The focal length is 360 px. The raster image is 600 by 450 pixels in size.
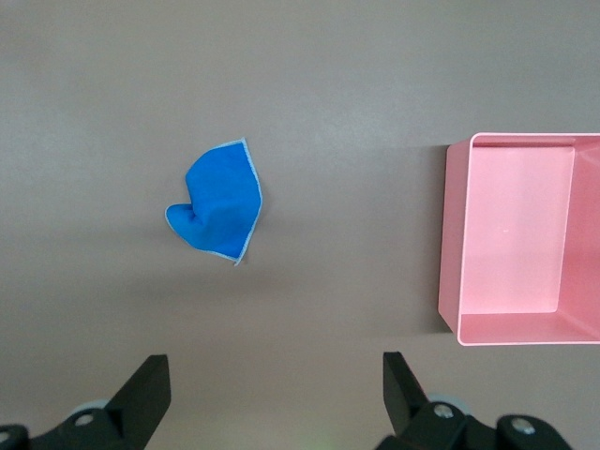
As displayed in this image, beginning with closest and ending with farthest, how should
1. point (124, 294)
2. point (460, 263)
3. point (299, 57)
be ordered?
point (460, 263)
point (299, 57)
point (124, 294)

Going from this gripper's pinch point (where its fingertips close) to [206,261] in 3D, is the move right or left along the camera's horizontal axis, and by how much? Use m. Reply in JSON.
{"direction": "left", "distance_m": 0.155}

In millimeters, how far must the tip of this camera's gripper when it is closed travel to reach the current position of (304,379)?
553

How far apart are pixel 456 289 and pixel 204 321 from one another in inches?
16.85

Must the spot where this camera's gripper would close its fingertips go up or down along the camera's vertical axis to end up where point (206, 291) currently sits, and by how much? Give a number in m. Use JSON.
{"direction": "down", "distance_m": 0.054}

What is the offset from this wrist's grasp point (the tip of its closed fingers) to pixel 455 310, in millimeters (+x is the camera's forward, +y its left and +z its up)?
(403, -251, -73)

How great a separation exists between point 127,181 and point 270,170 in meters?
0.241

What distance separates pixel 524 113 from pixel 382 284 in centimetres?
37.6

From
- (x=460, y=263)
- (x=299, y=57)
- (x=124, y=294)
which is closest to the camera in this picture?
(x=460, y=263)

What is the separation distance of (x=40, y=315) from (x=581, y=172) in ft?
3.185

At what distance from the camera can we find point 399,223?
0.629m

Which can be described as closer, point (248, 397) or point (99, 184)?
point (99, 184)

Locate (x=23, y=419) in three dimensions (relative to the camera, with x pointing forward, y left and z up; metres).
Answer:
(0.668, 0.515, -0.358)

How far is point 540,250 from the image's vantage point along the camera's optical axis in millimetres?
643

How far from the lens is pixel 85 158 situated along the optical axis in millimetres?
600

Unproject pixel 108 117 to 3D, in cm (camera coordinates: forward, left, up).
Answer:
(59.1, 31.8, 17.9)

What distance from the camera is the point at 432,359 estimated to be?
0.669 meters

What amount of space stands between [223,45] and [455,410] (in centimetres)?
60.9

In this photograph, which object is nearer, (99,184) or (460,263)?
(460,263)

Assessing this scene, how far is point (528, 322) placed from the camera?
0.624 m

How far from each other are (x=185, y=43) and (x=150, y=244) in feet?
1.100

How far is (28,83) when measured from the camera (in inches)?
22.82

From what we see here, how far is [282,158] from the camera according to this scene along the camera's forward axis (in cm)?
60.8

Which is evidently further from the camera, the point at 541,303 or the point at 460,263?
the point at 541,303

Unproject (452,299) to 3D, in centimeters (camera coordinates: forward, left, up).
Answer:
(58.0, -24.1, -11.7)

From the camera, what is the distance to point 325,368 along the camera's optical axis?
26.28 inches

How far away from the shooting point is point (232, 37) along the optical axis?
57.6 cm
